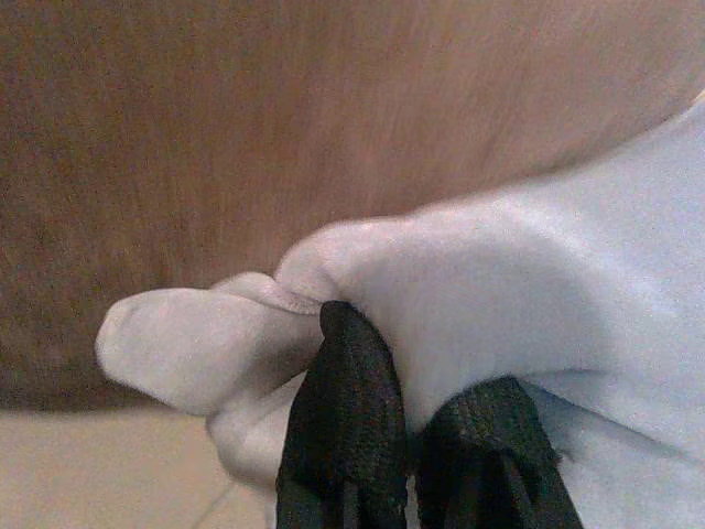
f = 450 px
**Question:** Is point (x=145, y=390) or point (x=598, y=351) the nearer one?
**Answer:** point (x=598, y=351)

**Question:** In the actual world, point (x=427, y=324) is how far from point (x=121, y=328)? Write numbers in words.
**Answer:** seventy-four millimetres

**Question:** need distance point (x=145, y=390) to point (x=598, y=351)
Write numbers in words.
**Answer:** ninety-five millimetres

**Question:** Given point (x=598, y=314) and point (x=121, y=328), return the one farther from the camera.
**Answer:** point (x=121, y=328)

**Question:** How far off is point (x=661, y=385) from whoever took this picture? Write numbers in words.
**Answer:** seventy-nine millimetres

